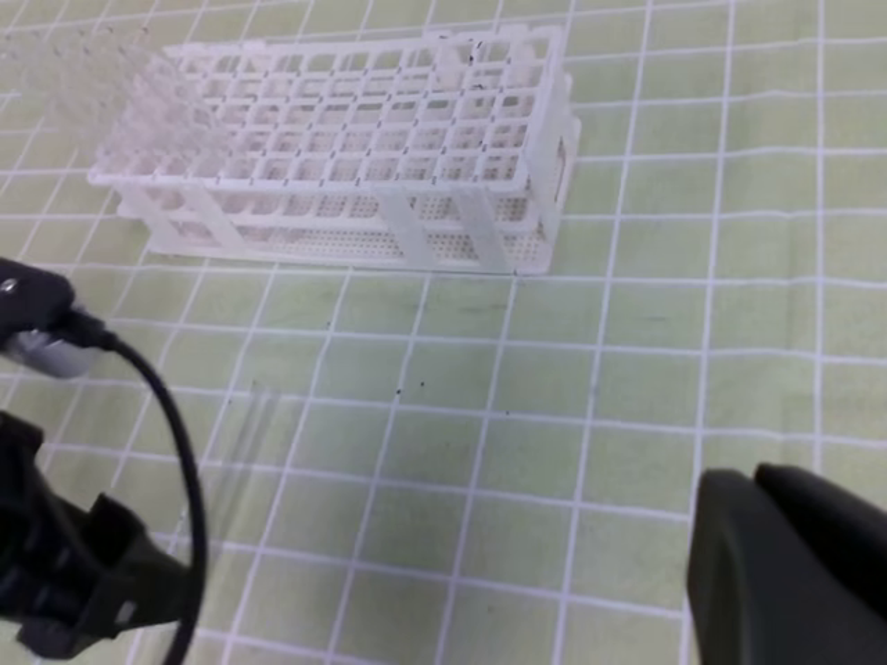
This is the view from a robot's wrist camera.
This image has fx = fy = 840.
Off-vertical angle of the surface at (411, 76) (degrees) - 87 deg
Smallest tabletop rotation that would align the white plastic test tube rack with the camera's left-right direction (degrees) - 15 deg
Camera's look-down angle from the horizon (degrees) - 55 deg
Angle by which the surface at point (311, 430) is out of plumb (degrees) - 90 deg
